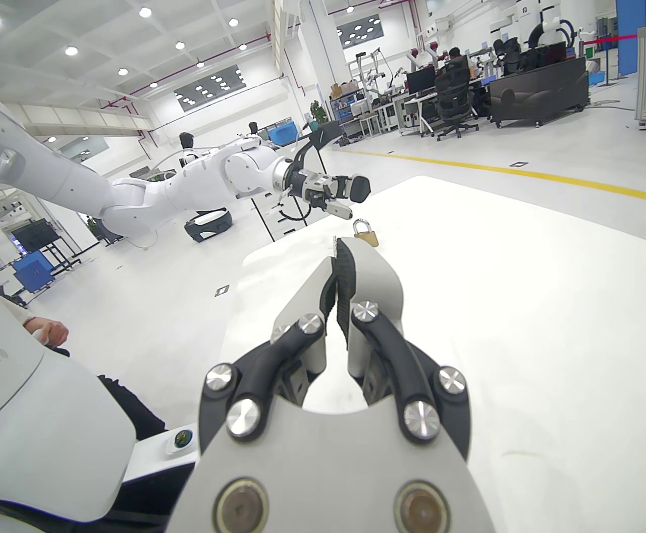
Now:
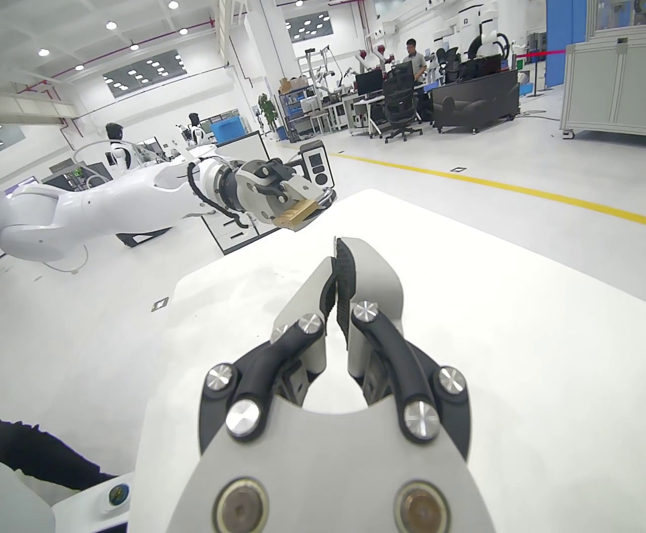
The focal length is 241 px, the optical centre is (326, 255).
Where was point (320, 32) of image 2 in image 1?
[371, 35]
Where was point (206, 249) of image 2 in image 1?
[261, 244]
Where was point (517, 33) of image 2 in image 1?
[585, 19]
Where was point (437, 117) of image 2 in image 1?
[495, 111]
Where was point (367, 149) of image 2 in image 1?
[418, 148]
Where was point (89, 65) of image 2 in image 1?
[161, 82]
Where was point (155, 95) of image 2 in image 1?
[219, 108]
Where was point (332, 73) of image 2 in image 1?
[382, 75]
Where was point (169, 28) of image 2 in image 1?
[230, 45]
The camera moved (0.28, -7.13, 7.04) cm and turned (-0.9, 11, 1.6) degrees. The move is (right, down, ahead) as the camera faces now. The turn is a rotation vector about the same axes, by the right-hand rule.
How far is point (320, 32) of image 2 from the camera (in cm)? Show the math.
Match in image 1: (371, 35)
Lens distortion: too large to triangulate
Estimated depth ≈ 598.7 cm
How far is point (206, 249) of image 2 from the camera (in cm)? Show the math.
Match in image 1: (261, 244)
Lens distortion: small
Without the rotation = (261, 244) rotated by (0.9, -11, -1.6) degrees = (208, 242)
Parallax in y = 242 − 249 = -7 px, too small to triangulate
Estimated depth ≈ 288.3 cm
